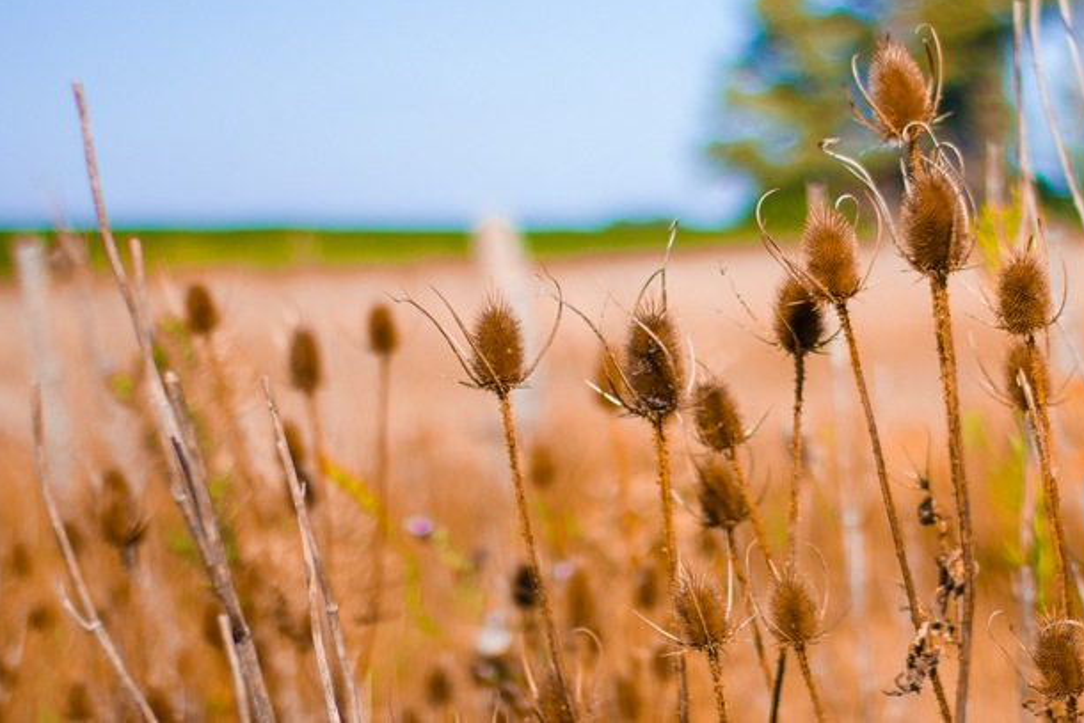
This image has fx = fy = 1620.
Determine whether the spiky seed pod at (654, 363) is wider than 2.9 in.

no

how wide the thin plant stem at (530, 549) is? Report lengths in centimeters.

0.5 cm

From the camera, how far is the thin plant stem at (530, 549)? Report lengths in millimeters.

708 mm

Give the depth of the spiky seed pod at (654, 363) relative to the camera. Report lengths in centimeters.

74.7 cm

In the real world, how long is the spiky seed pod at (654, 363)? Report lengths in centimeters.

5.5 cm

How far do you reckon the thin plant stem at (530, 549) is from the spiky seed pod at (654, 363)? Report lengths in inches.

4.0 in

